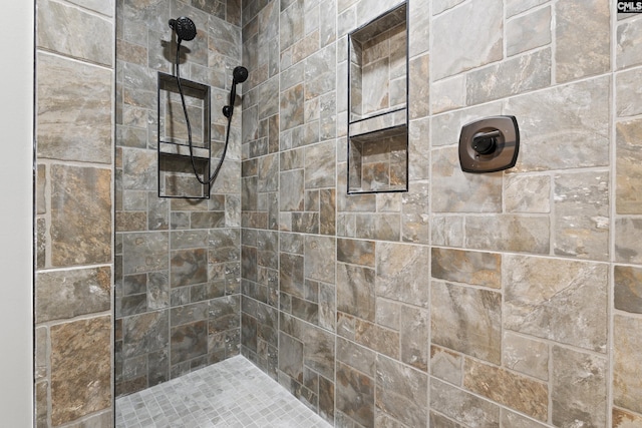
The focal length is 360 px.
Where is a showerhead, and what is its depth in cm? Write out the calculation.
Location: (236, 80)
Endpoints: (227, 117), (241, 65)
Size in pixels = sqrt((241 - 227)**2 + (117 - 65)**2) = 54 px
True size ~ 23.7 cm
Distance from the camera = focal length * true size / size in pixels = 360 * 23.7 / 54 = 158.0 cm
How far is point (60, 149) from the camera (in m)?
0.611
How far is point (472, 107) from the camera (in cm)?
87.4
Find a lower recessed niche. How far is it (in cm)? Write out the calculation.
Location: (378, 161)
Endpoints: (353, 192), (405, 126)
Size in pixels = sqrt((405 - 353)**2 + (192 - 126)**2) = 84 px
True size ~ 26.8 cm
Distance from the camera = focal length * true size / size in pixels = 360 * 26.8 / 84 = 114.9 cm
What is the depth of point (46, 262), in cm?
60.1
